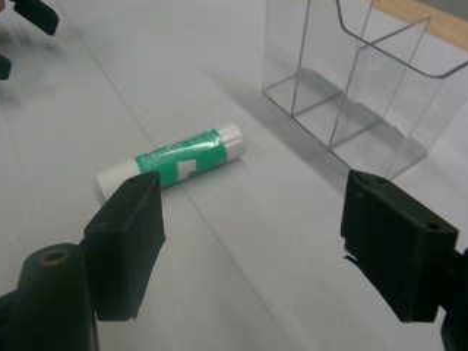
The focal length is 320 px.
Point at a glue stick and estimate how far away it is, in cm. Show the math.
Location: (171, 160)
Endpoints: (165, 147), (177, 181)
Apparent size = sqrt((177 - 165)^2 + (181 - 147)^2) = 36 px
Physical size: about 2.3 cm
Distance from the camera = focal length * physical size / apparent size = 320 * 2.3 / 36 = 20.4 cm
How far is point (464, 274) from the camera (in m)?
0.064
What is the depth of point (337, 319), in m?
0.160
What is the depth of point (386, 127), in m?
0.176
